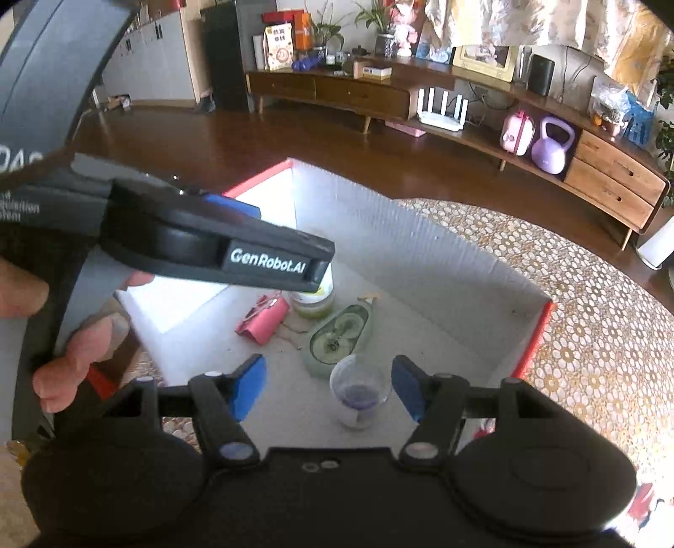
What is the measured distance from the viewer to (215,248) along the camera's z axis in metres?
0.10

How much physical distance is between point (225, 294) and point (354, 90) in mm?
1581

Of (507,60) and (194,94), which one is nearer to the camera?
(507,60)

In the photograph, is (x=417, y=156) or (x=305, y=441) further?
(x=417, y=156)

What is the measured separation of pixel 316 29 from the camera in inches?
60.98

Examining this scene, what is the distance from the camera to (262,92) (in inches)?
71.20

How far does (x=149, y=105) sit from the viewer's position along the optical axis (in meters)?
2.65

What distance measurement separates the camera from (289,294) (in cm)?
29.2

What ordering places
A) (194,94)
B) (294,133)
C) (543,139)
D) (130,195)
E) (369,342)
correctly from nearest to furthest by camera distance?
(130,195) → (369,342) → (543,139) → (294,133) → (194,94)

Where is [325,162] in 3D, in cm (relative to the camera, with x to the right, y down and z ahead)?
(-3.0, -63.3, 150.3)

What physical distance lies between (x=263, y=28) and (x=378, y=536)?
2427 mm

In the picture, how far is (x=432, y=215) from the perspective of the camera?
1.364 feet

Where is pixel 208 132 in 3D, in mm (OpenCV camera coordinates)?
(-858, -1091, 1891)

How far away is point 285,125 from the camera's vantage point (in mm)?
1832

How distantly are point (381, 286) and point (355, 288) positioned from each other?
28 mm

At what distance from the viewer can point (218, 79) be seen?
1.92 metres

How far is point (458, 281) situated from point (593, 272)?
0.30m

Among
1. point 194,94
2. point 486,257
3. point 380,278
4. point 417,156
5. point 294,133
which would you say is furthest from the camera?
point 194,94

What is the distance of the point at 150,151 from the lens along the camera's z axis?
5.984 ft

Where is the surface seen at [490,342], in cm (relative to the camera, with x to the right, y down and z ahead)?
(14.3, 4.9, 25.3)

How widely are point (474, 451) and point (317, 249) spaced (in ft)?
0.32

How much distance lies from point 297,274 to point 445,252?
15.7cm

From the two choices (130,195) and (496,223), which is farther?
(496,223)
